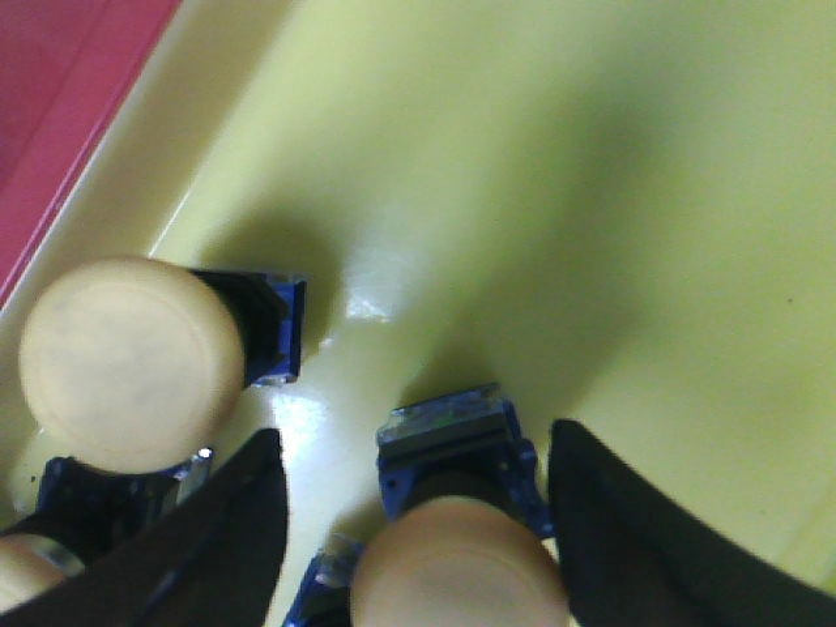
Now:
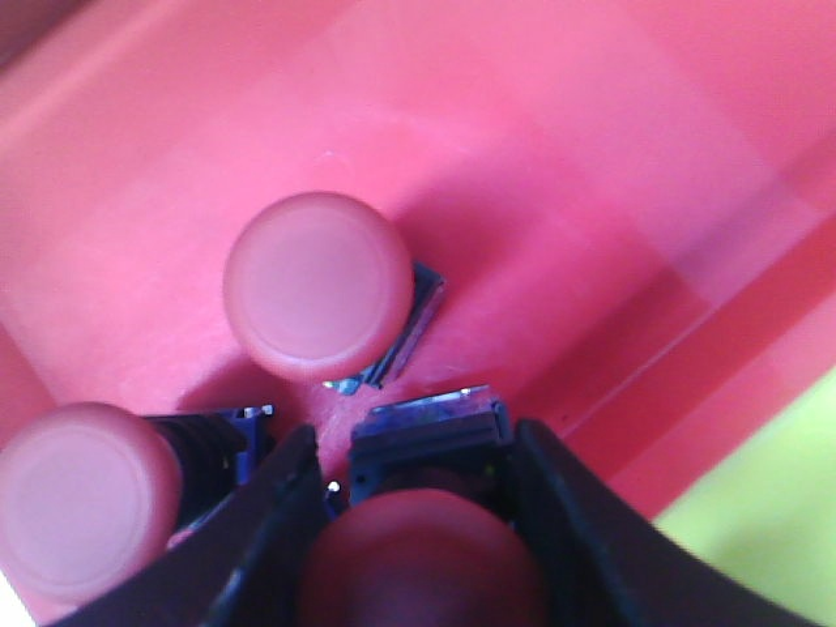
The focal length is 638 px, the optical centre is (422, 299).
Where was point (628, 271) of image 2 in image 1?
out of view
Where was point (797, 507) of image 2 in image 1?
[338, 82]
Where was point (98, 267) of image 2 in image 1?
out of view
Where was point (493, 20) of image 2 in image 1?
out of view
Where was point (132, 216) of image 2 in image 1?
out of view
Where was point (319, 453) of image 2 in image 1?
on the gripper
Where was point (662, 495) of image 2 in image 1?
[128, 74]
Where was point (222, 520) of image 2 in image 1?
on the gripper
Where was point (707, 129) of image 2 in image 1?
out of view
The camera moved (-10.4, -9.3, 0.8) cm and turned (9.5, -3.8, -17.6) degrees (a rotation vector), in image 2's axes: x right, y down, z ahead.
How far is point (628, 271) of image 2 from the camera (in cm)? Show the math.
Same point in image 1: out of view, so can't triangulate
Depth by eye ~ 19.5 cm
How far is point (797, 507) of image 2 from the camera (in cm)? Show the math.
Same point in image 1: (338, 82)
Lens distortion: small
Without the rotation = (338, 82) rotated by (-9.5, 3.8, 17.6) degrees = (433, 186)
Parallax in x = 433 - 797 = -364 px
Pixels from centre = 433 - 422 = 11 px
Depth = (focal length * move right - pixels from centre * move ahead) / parallax = (638 * (-10.4) - 11 * 0.8) / (-364) = (-6635.2 - 8.8) / (-364) = -6644 / (-364) = 18.3 cm
